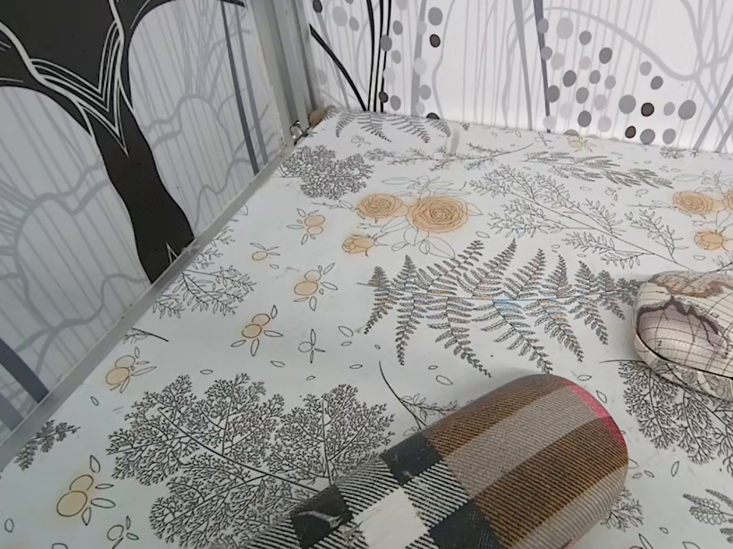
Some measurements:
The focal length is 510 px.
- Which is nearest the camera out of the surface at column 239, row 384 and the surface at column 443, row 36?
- the surface at column 239, row 384
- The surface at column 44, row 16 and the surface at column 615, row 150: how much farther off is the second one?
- about 6.6 cm
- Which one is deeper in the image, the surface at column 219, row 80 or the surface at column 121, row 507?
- the surface at column 219, row 80
